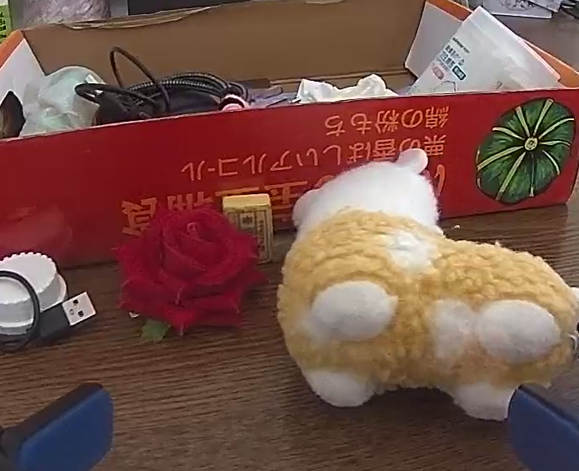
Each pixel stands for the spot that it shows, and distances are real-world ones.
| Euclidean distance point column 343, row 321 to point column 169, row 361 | 8.3 cm |
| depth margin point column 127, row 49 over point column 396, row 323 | 26.3 cm |
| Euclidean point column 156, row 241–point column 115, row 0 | 59.7 cm |
